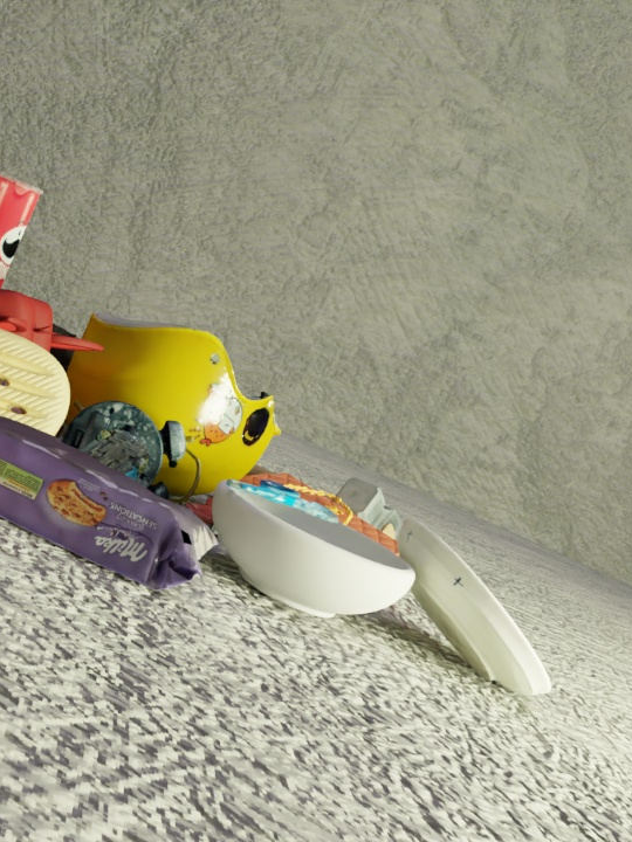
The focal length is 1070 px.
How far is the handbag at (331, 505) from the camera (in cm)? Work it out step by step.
Opposite edges: (245, 475), (397, 546)
True size ≈ 17.2 cm
Size in pixels = √((397 - 245)² + (546 - 475)²) = 168 px
Distance from the camera = focal length × true size / size in pixels = 1070 × 17.2 / 168 = 109.5 cm
